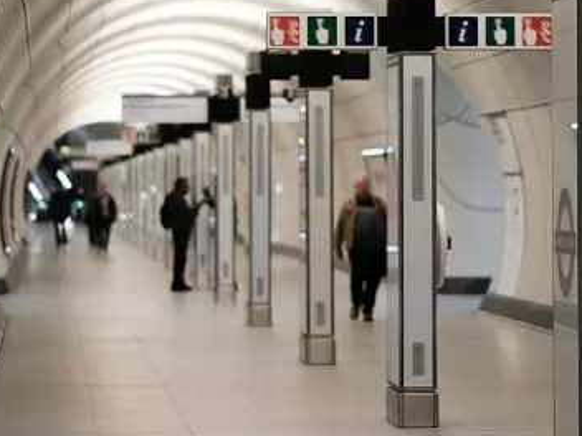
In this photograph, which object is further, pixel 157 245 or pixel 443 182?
pixel 157 245

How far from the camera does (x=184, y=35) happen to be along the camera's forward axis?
34.9 m

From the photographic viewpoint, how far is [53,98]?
39.5 metres

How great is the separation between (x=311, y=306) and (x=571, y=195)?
8.75 meters

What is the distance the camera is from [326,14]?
12.5m

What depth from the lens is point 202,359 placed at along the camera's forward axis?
16933 millimetres

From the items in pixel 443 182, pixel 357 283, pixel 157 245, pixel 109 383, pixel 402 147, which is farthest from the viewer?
pixel 157 245

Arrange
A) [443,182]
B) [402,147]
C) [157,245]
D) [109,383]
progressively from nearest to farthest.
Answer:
[402,147]
[109,383]
[443,182]
[157,245]

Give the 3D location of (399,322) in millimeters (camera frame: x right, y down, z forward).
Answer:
(736, 713, 11972)

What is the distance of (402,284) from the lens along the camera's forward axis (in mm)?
11923

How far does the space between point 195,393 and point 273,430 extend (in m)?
2.28

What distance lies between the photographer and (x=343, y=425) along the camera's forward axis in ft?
39.7

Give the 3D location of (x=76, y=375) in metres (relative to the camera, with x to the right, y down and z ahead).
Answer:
(-1.88, 1.39, 15.61)

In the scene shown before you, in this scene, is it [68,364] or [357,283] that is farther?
[357,283]

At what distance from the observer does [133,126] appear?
66.7 metres

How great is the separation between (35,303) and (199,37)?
10.3 metres

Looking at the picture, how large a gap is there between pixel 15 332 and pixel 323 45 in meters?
9.29

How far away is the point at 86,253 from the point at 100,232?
2.31ft

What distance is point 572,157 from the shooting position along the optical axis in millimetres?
7766

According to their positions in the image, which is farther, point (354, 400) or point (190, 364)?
point (190, 364)

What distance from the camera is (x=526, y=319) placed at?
22070mm

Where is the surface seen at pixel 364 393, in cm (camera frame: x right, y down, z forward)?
(58, 139, 1400)

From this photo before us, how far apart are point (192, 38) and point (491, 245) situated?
1034 cm
